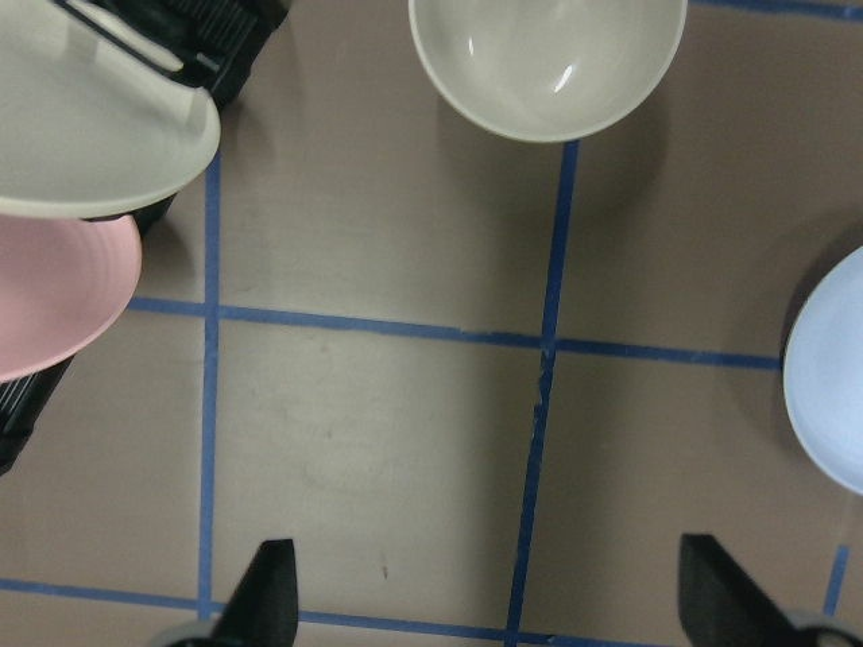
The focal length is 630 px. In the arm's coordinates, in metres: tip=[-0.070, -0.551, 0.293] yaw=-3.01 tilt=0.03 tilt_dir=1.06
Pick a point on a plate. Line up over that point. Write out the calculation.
Plate: pixel (70, 272)
Where the gripper would land: (462, 350)
Offset right in the picture ≈ -0.245 m
Offset up in the picture ≈ 0.064 m
Picture right, in the arm's axes = (cos(yaw), sin(yaw)) = (cos(-3.01), sin(-3.01)) = (-0.991, -0.131)
Picture up, in the arm's axes = (-sin(yaw), cos(yaw)) = (0.131, -0.991)
Move = offset right · picture right + offset up · picture up = -0.245 · (-0.991, -0.131) + 0.064 · (0.131, -0.991) = (0.251, -0.031) m
New position = tip + move = (-0.070, -0.551) + (0.251, -0.031) = (0.181, -0.582) m
Length of the move = √(0.251² + (-0.031)²) = 0.253 m
Lined up already (within 0.02 m)? 0.253 ≥ 0.02, so no
